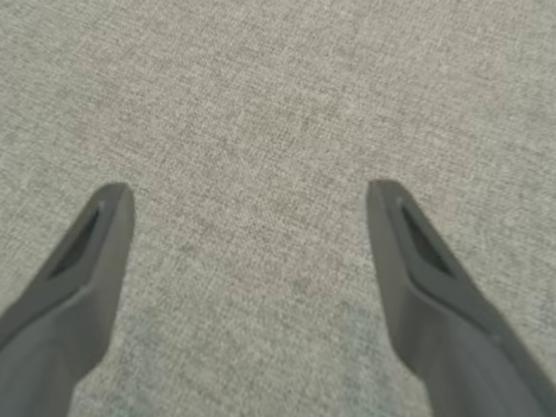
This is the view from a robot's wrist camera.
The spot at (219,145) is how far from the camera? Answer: around 15.8 cm
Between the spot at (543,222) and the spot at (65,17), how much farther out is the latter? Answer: around 3.2 cm
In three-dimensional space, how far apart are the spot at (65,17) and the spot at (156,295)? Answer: around 10.0 cm
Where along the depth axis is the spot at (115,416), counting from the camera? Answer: around 13.1 cm
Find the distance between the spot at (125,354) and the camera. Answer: around 13.6 cm
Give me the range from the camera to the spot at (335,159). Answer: around 15.6 cm
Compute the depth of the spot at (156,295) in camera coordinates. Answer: around 14.1 cm
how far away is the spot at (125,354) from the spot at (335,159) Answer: around 7.1 cm
